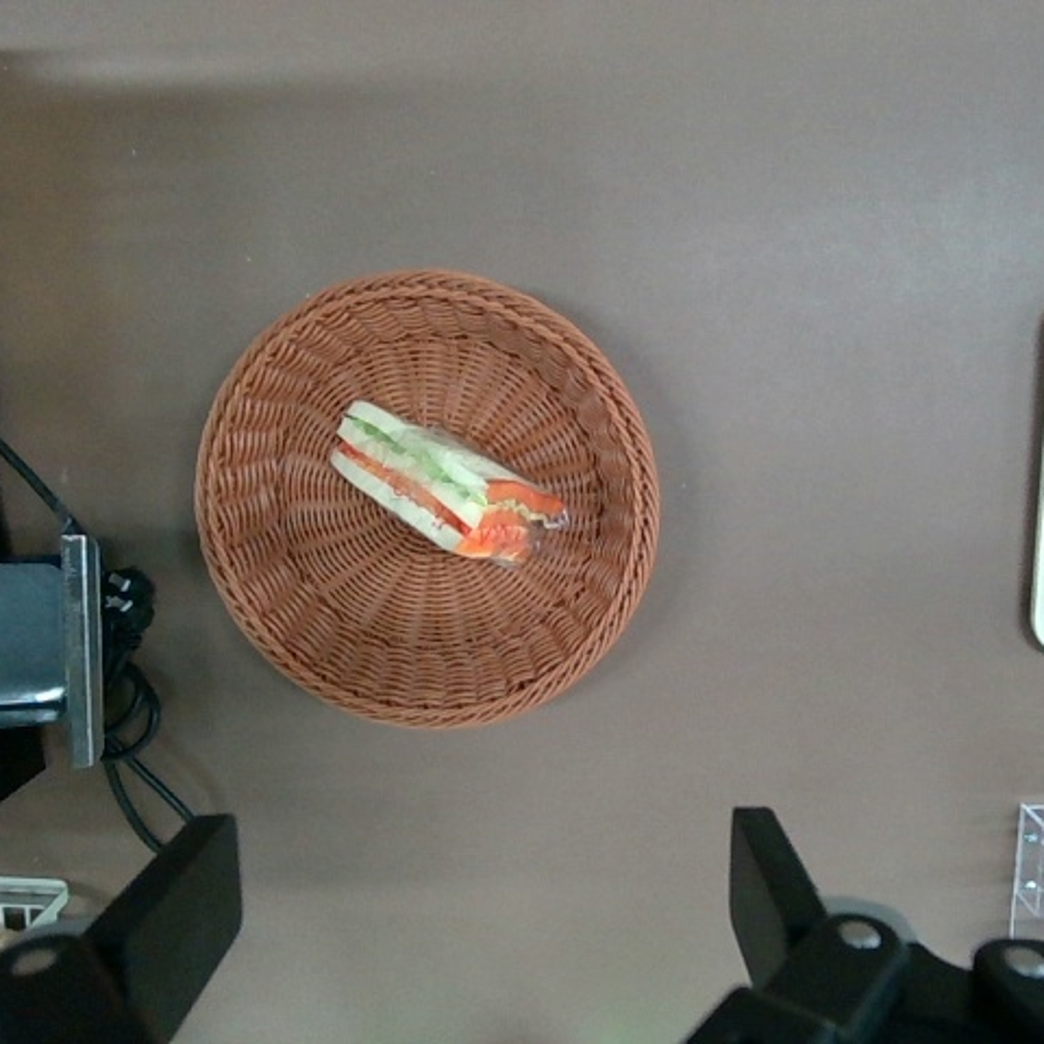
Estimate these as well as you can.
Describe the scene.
A wrapped sandwich lies in a round, brown woven basket on a grey-brown surface. Black gripper fingers reach in from the bottom corners, and a metal device with black cables sits at the left edge. Parts of a pale object and a clear plastic piece show at the right edge.
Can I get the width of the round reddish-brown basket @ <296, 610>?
about 11 inches
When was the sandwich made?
I can't tell from the photo when the sandwich was made.
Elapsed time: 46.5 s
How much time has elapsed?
The elapsed time is 46.5 s.
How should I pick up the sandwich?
Grip it gently across its narrow side so the soft bread and filling aren't squashed.
